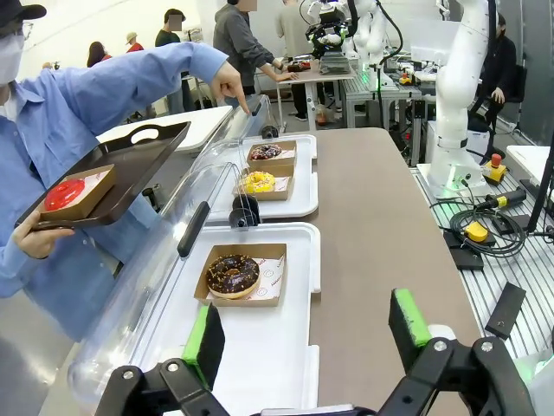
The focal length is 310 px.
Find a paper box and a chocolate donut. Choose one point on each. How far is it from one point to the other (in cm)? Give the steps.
Paper box: pixel (270, 256), depth ≈ 57.2 cm
Chocolate donut: pixel (234, 275), depth ≈ 52.2 cm
Difference in the image plane ≈ 6.6 cm
Depth difference = 57.2 - 52.2 = 5.0 cm
Straight-line distance = √(difference in the image plane² + depth difference²) = √(6.6² + 5.0²) = 8.3 cm
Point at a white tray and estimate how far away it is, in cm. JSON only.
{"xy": [270, 364], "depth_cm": 39.8}
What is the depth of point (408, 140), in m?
2.695
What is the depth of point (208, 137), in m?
1.265
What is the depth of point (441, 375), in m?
0.078
